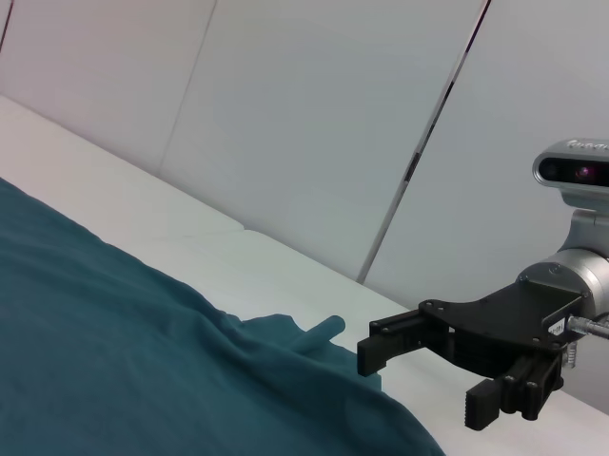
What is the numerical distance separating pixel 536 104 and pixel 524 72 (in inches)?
1.67

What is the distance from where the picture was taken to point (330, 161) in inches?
33.13

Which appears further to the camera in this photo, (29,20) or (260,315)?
(29,20)

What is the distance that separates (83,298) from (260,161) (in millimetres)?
473

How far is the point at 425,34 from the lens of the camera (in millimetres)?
781

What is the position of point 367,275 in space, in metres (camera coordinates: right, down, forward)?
(0.100, 0.061, 0.830)

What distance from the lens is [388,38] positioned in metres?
0.798

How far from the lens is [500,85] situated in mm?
751

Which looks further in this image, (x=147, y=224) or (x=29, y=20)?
(x=29, y=20)

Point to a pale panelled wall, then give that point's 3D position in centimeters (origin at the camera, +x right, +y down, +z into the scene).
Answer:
(314, 114), at (2.4, -17.2, 84.5)

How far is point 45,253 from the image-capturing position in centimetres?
49.9

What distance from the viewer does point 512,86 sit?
747mm

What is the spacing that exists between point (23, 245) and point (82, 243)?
60 millimetres

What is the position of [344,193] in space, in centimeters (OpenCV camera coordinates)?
(6.8, -5.7, 83.7)

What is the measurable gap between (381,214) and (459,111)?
0.172 metres

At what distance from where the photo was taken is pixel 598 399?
735 millimetres

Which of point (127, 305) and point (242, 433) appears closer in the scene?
point (242, 433)

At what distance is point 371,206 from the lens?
82.4cm

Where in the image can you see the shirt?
(144, 361)
